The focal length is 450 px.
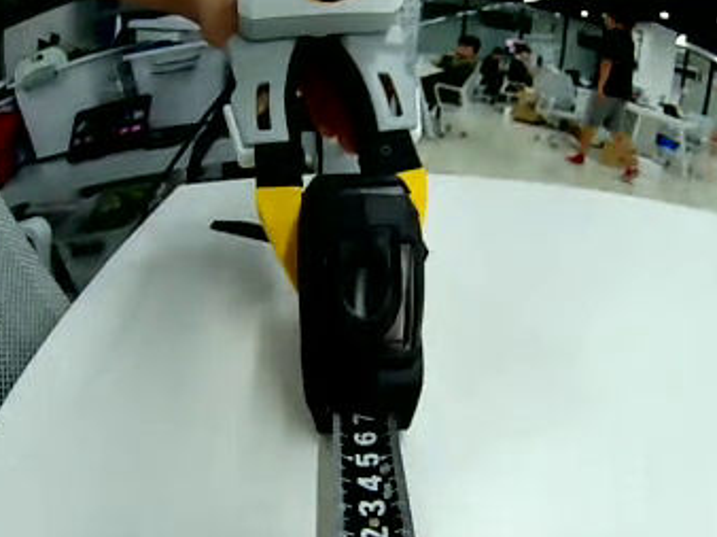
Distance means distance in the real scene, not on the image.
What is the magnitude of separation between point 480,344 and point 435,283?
0.070 m

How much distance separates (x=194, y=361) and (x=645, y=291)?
1.051ft

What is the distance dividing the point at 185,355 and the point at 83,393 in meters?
0.061

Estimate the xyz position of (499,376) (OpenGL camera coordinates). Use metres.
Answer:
(0.071, -0.054, -0.214)

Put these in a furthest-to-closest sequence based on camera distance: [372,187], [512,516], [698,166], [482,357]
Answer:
[698,166] > [482,357] > [372,187] > [512,516]

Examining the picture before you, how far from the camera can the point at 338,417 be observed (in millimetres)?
164

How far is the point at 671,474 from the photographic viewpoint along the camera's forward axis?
0.488ft

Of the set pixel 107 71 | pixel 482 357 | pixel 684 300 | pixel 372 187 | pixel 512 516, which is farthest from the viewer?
pixel 107 71

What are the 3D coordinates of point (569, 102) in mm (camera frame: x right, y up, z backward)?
(2293, 1917, -4390)

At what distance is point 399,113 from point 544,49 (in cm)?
613.3

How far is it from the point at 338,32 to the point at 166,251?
22.4cm

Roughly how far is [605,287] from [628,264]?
0.214ft

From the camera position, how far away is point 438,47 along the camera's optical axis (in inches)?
209.56

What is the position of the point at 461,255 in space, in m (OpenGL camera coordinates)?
(0.078, 0.011, -0.338)

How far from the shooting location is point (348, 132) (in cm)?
24.7

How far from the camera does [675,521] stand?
127 millimetres

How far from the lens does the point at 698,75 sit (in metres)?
4.136

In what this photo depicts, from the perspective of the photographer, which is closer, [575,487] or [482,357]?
[575,487]

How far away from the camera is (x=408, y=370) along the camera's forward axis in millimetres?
165

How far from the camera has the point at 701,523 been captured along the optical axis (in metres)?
0.123

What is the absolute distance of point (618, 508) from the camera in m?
0.138

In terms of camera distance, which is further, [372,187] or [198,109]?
[198,109]

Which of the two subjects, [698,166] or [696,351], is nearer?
[696,351]
